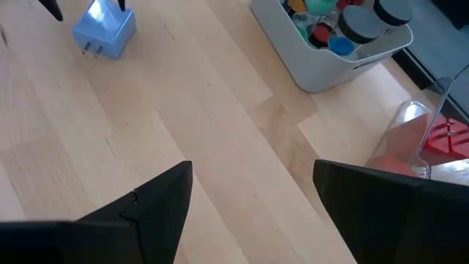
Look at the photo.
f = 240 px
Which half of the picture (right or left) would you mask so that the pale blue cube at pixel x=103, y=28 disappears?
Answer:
left
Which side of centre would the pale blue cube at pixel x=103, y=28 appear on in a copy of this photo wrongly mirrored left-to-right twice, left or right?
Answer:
left
